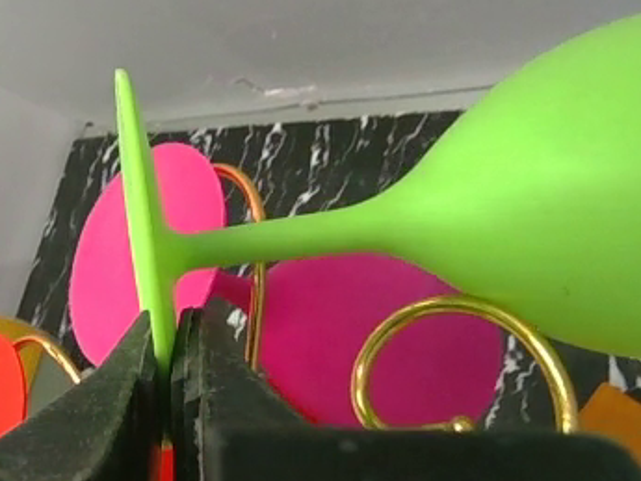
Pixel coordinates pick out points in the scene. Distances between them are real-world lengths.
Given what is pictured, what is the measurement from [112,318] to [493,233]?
13.0cm

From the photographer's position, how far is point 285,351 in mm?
262

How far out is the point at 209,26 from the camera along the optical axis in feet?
2.138

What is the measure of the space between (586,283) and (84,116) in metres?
0.899

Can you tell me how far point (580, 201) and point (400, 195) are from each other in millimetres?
36

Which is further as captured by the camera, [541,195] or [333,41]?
[333,41]

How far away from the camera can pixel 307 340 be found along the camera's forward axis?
0.876 ft

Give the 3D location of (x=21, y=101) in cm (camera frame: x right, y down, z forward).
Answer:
(-39.8, -18.7, 93.1)

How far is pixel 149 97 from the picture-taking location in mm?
835

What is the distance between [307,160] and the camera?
691 millimetres

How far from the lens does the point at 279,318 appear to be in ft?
0.870

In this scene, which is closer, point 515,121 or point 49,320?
point 515,121

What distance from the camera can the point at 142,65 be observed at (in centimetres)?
76.0

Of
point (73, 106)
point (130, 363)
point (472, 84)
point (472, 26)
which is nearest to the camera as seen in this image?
point (130, 363)

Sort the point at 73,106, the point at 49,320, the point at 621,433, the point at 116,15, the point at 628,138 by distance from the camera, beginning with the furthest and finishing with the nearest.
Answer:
the point at 73,106, the point at 49,320, the point at 116,15, the point at 621,433, the point at 628,138

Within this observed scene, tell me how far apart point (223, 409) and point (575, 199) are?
0.087 m

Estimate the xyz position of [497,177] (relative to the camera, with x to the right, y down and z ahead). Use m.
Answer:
(0.035, -0.013, 0.152)

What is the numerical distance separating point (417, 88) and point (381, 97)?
0.118ft

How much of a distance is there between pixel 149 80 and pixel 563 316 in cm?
70.7

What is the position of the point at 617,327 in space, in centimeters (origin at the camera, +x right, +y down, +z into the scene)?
(5.8, 1.7, 15.3)

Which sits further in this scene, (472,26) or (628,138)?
(472,26)

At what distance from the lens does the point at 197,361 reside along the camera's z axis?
0.347ft

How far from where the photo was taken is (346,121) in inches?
26.64
